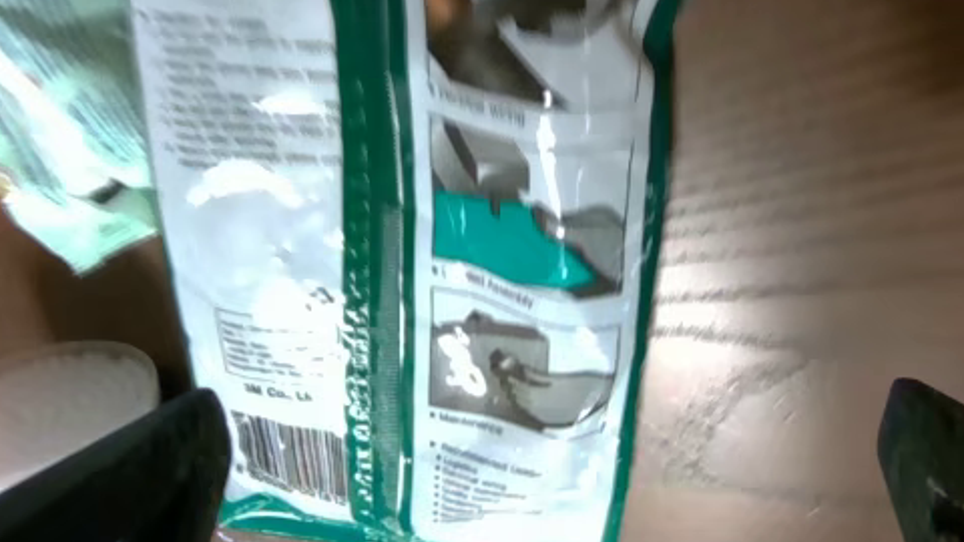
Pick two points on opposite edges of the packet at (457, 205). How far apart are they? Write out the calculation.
Real size ~ 13.2 cm
Edges: (161, 205), (661, 205)
Size in the image = 661 - 161 = 500 px
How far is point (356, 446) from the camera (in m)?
0.194
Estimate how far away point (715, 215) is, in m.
0.159
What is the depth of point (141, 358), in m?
0.232
